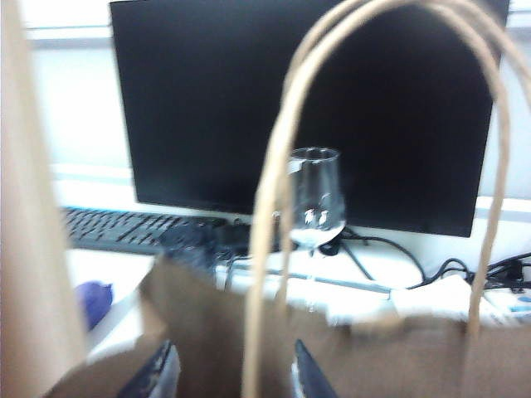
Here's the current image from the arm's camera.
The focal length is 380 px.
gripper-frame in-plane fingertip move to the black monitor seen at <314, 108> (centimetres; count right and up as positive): [6, -8]
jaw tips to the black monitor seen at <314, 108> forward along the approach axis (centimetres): 43
